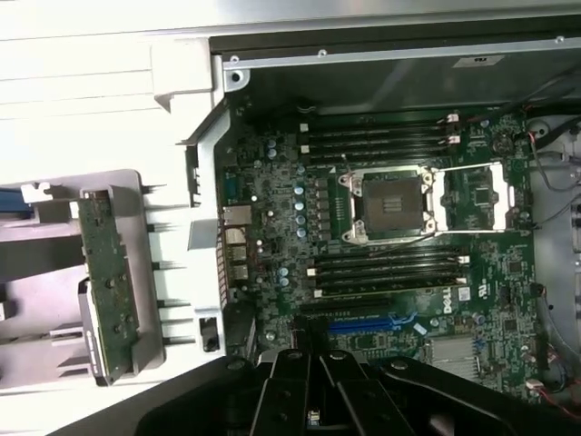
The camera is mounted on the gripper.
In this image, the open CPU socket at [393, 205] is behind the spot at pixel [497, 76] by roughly 8.3 centimetres.
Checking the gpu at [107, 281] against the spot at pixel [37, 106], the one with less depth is the gpu at [107, 281].
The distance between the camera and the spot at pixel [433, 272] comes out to 35.2 centimetres.
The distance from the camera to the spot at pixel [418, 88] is 29.1 centimetres.
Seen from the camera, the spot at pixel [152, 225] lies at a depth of 37.3 centimetres.
